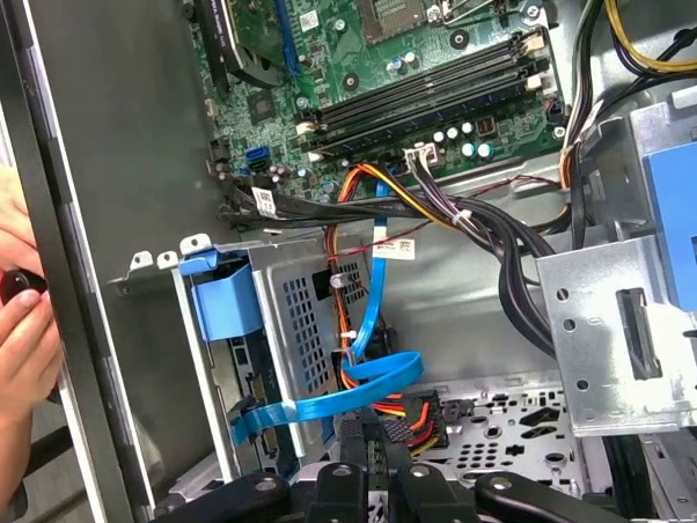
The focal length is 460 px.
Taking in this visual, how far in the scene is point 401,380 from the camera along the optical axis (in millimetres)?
188

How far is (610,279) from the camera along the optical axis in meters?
0.14

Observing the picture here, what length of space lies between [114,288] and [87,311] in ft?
0.06

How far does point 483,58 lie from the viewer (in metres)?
0.28

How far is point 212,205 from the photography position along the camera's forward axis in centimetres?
34.1

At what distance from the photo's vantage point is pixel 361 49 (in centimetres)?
31.2

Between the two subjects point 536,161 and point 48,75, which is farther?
point 536,161

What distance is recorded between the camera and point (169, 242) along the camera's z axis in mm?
289

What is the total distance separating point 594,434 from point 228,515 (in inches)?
4.63

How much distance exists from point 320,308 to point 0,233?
357 millimetres

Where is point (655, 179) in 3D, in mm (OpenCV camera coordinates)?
(86, -23, 128)

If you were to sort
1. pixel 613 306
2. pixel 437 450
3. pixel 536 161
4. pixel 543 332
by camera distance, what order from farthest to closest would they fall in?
pixel 536 161 → pixel 437 450 → pixel 543 332 → pixel 613 306

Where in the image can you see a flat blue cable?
[358, 389]

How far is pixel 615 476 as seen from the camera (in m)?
0.17

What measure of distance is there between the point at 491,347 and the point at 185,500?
211mm

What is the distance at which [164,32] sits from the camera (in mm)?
334

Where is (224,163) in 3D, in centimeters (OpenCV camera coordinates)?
(-9.6, -7.6, 35.6)

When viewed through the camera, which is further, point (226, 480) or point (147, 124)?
point (147, 124)
